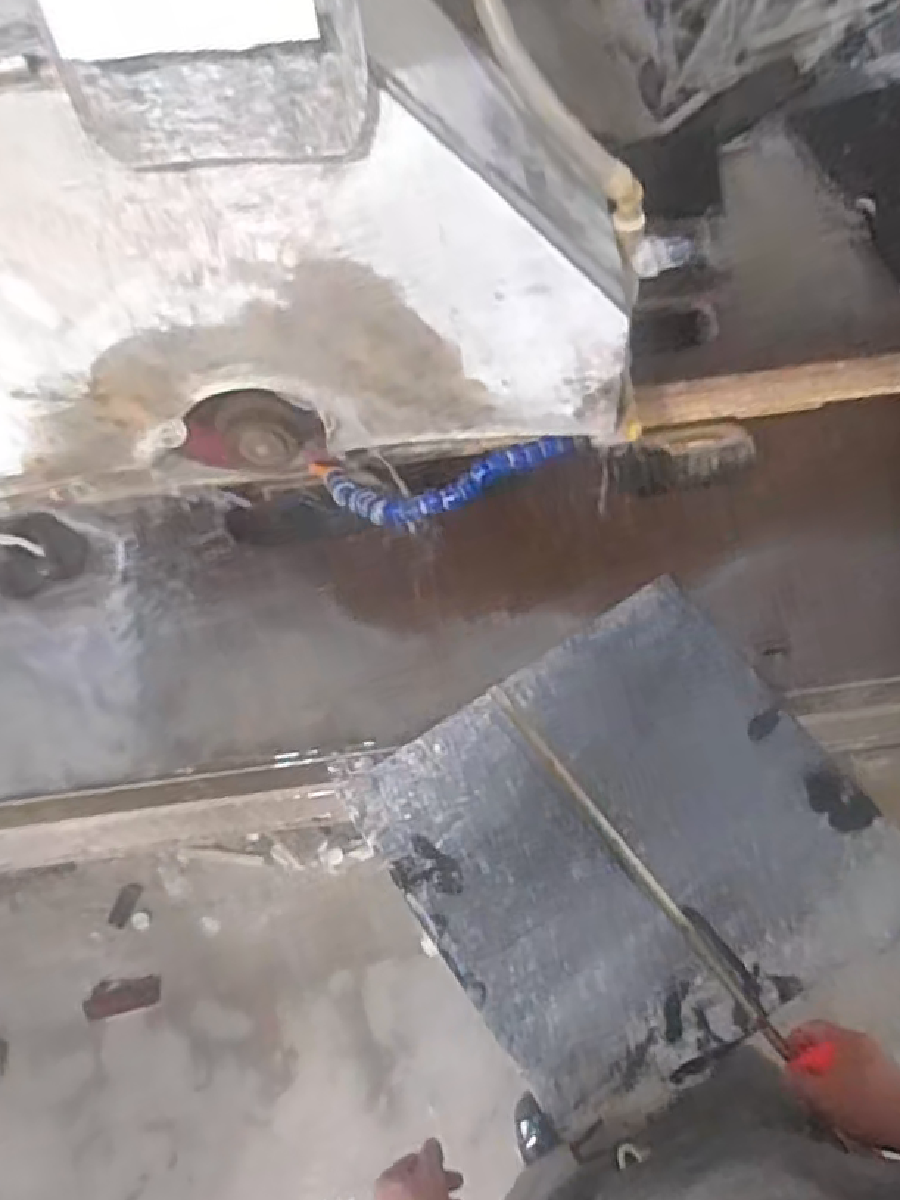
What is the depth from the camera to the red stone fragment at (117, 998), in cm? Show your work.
Opposite edges: (82, 1005), (161, 986)
Real span parallel to the image plane ~ 14.5 cm
Span in pixels = sqrt((161 - 82)**2 + (1005 - 986)**2) = 81 px
Focal length ~ 810 px
Distance from the camera = focal length * real span / span in pixels = 810 * 14.5 / 81 = 145.0 cm
